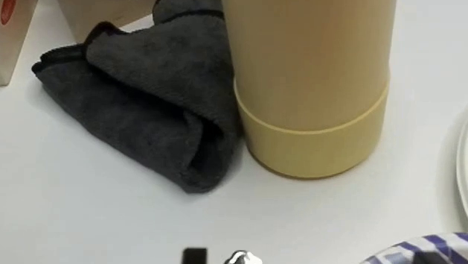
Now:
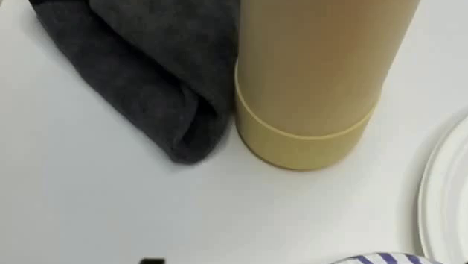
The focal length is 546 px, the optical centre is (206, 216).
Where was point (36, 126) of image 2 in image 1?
[47, 183]
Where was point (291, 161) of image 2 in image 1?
[309, 167]
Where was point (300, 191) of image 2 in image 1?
[326, 198]
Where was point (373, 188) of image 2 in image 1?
[405, 182]
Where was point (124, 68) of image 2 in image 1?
[127, 111]
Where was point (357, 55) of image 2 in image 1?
[347, 18]
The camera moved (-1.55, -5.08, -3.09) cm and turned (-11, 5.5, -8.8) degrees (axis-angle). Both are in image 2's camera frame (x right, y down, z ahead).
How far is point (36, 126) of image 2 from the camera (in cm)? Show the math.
In image 1: (47, 183)
Lens distortion: small
Without the rotation = (47, 183) rotated by (11, -5.5, 8.8) degrees = (-3, 42)
Parallax in y = 42 - 126 = -84 px
Pixels from centre = 42 - 216 = -174 px
Depth = (focal length × move down - pixels from centre × move ahead) / parallax = (546 × (-5.08) - (-174) × (-3.09)) / (-84) = (-2773.68 - 537.66) / (-84) = -3311.34 / (-84) = 39.4 cm
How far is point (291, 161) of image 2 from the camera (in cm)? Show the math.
In image 1: (309, 167)
Lens distortion: small
Without the rotation = (309, 167) rotated by (11, -5.5, 8.8) degrees = (273, 73)
Parallax in y = 73 - 161 = -88 px
Pixels from centre = 73 - 216 = -143 px
Depth = (focal length × move down - pixels from centre × move ahead) / parallax = (546 × (-5.08) - (-143) × (-3.09)) / (-88) = (-2773.68 - 441.87) / (-88) = -3215.55 / (-88) = 36.5 cm
